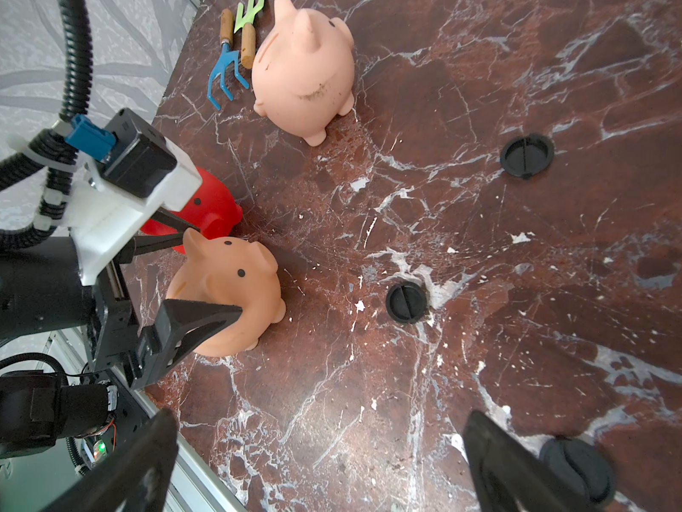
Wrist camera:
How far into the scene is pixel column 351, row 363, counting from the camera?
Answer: 0.274 meters
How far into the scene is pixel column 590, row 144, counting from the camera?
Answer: 0.238 meters
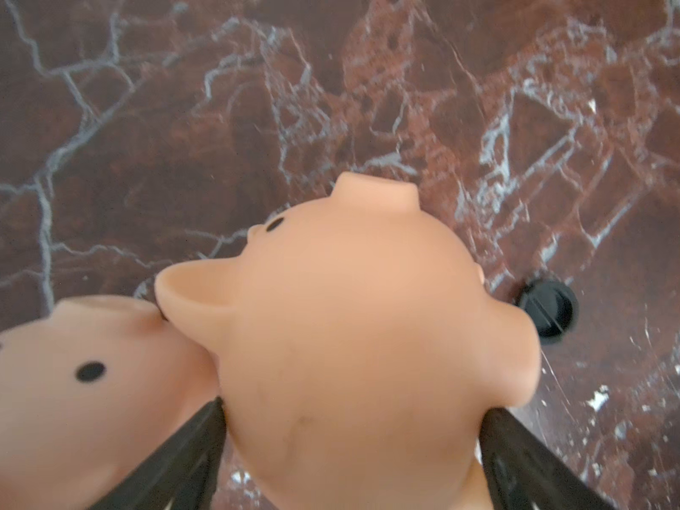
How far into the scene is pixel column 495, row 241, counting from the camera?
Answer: 0.169 meters
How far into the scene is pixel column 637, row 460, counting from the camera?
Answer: 0.169 meters
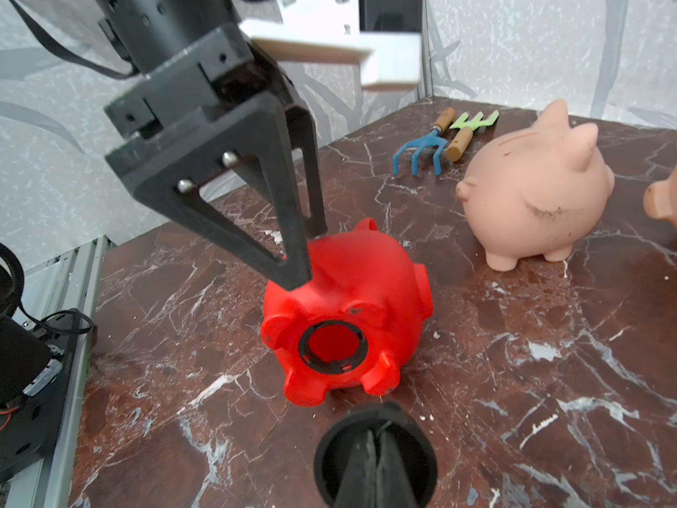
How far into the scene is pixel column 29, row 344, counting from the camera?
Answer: 0.339 meters
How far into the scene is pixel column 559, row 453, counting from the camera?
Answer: 0.172 meters
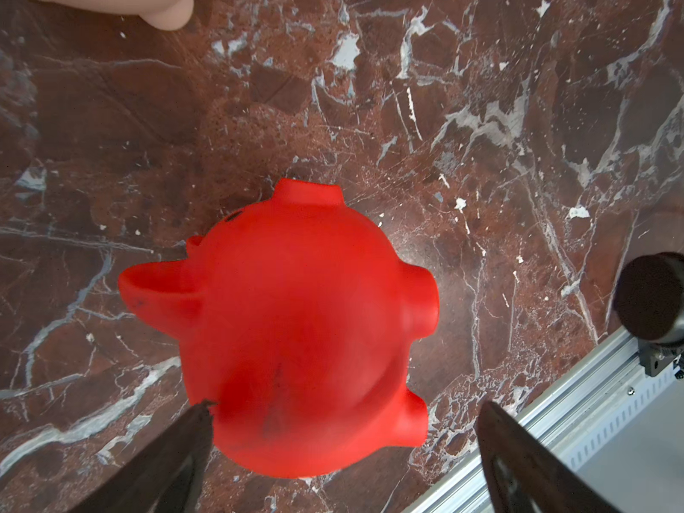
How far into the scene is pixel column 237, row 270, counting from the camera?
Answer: 0.093 meters
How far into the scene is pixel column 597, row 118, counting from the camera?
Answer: 0.246 meters
